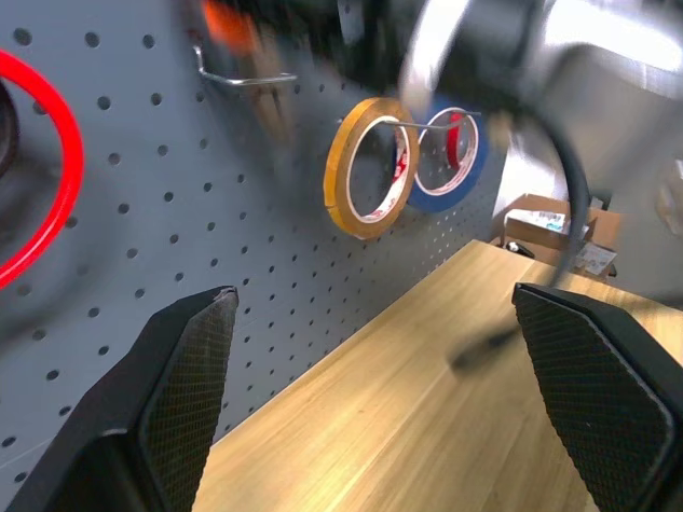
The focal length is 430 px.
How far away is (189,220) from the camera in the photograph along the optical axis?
9.40 inches

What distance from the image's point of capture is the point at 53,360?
0.204 meters

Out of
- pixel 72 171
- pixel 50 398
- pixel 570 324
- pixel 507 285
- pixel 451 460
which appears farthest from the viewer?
pixel 507 285

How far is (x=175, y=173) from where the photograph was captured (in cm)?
22.2

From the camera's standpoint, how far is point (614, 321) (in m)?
0.075

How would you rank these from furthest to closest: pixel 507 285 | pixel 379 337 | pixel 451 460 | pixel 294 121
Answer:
1. pixel 507 285
2. pixel 379 337
3. pixel 451 460
4. pixel 294 121

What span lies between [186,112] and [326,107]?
4.23 inches

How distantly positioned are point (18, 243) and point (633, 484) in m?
0.214

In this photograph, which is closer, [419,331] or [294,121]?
[294,121]

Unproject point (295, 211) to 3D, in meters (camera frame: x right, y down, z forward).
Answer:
(-0.033, -0.032, 0.306)

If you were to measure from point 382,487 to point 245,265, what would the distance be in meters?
0.183

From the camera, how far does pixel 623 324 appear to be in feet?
0.242

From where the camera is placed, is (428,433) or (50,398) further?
(428,433)

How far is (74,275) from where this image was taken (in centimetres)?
19.8

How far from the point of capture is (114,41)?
179 millimetres

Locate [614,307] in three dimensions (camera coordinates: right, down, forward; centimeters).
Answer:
(5.1, 1.0, 7.9)

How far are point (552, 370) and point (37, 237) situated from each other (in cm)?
16.5

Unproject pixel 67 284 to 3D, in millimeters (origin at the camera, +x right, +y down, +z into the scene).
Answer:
(-128, 13, 197)

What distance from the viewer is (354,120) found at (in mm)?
288

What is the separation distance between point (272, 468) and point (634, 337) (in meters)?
0.288

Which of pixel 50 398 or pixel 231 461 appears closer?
pixel 50 398

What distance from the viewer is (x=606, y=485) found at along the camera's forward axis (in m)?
0.070
